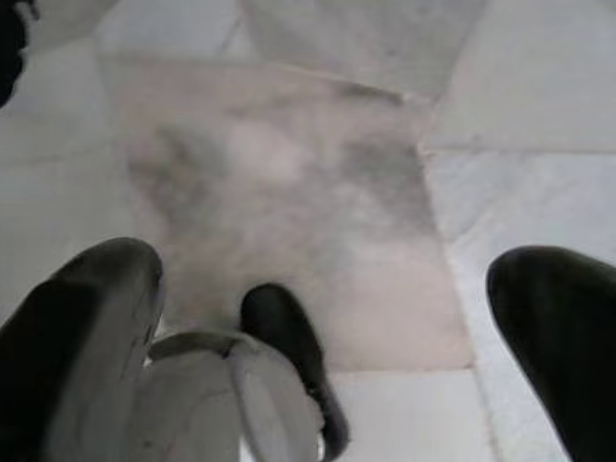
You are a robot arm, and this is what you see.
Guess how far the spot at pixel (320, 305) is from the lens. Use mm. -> Roughly 621mm.
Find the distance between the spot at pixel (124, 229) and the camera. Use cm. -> Roughly 63.5cm.
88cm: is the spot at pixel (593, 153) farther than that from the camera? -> nope
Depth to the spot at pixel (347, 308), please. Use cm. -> 62.0cm from the camera.
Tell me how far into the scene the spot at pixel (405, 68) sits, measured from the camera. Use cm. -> The spot at pixel (405, 68) sits about 62.6cm away.
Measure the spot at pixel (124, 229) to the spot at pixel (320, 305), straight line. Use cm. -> ~23.3cm
